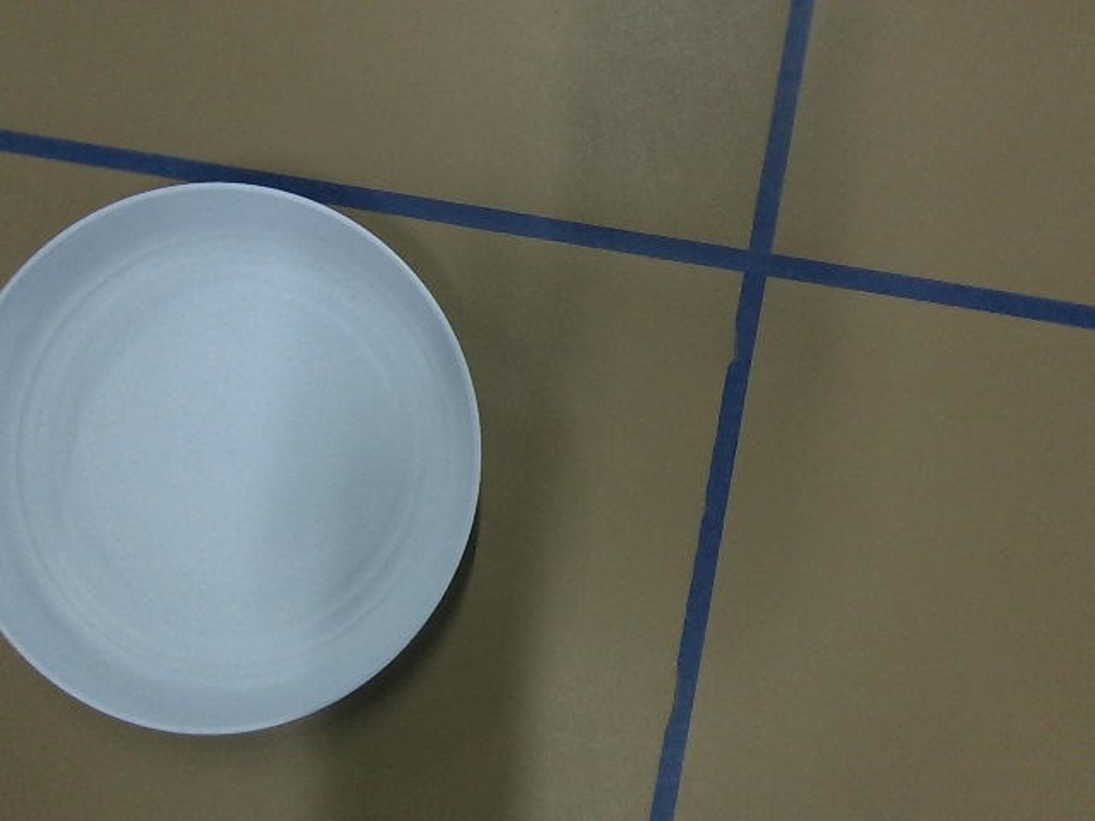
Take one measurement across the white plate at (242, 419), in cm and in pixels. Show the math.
True span ≈ 22.6 cm
Edges: (239, 185), (239, 731)
Span in the image = 731 - 185 = 546 px
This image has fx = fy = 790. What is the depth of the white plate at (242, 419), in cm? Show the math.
Depth = focal length × true span / span in the image = 790 × 22.6 / 546 = 32.7 cm
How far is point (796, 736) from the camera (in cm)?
34.1
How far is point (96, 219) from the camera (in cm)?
33.4
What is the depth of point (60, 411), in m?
0.34
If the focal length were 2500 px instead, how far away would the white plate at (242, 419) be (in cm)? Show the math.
Depth = focal length × true span / span in the image = 2500 × 22.6 / 546 = 103.5 cm
